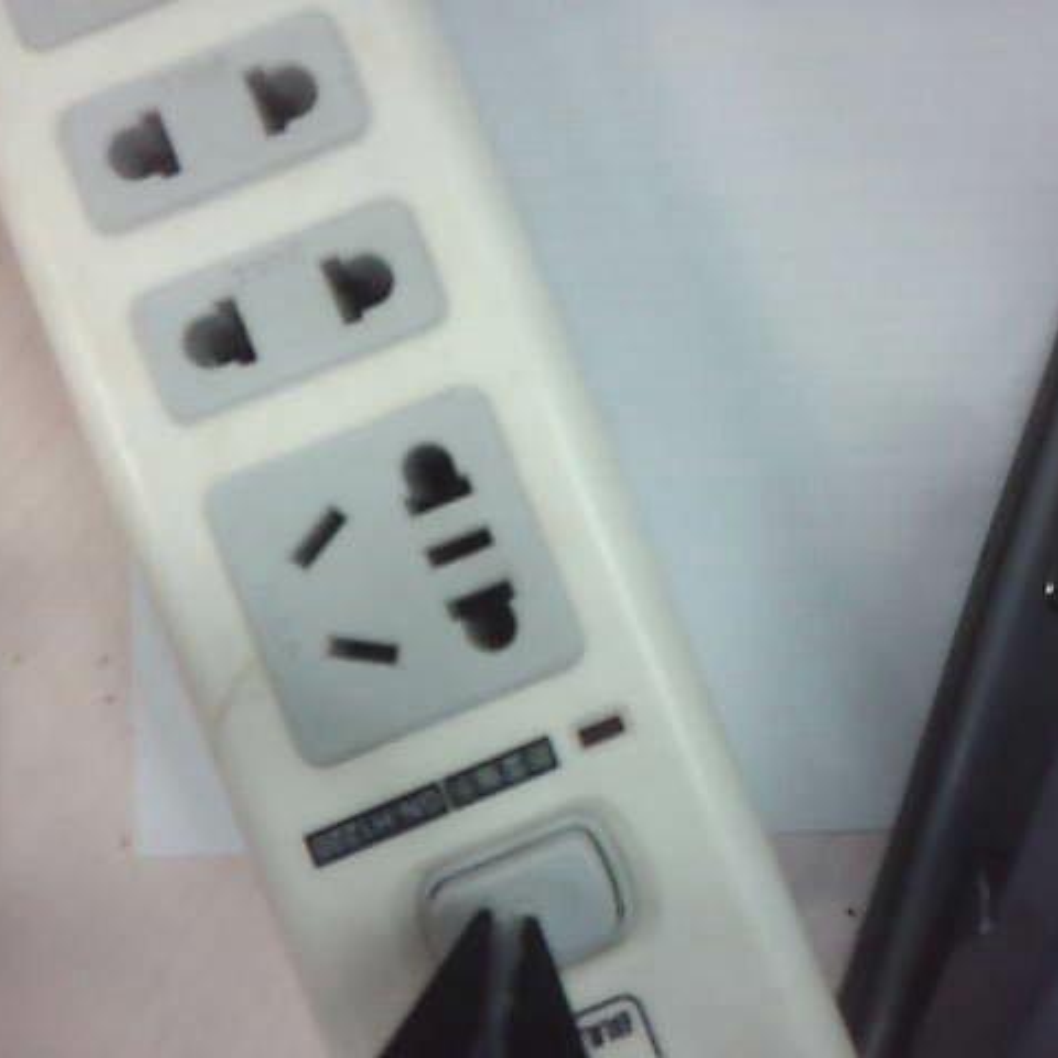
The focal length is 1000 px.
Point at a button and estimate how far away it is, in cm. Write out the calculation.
Pixel: (556, 876)
Endpoints: (433, 944), (621, 874)
Span in the image = √((621 - 433)² + (944 - 874)²) = 201 px
True span ≈ 2.2 cm
Distance from the camera = focal length · true span / span in the image = 1000 · 2.2 / 201 = 10.9 cm
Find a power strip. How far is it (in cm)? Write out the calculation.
Pixel: (307, 340)
Endpoints: (164, 615), (603, 443)
Span in the image = √((603 - 164)² + (615 - 443)²) = 471 px
True span ≈ 5.3 cm
Distance from the camera = focal length · true span / span in the image = 1000 · 5.3 / 471 = 11.3 cm
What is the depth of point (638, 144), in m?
0.149
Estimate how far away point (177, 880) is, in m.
0.147
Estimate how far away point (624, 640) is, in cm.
11.3
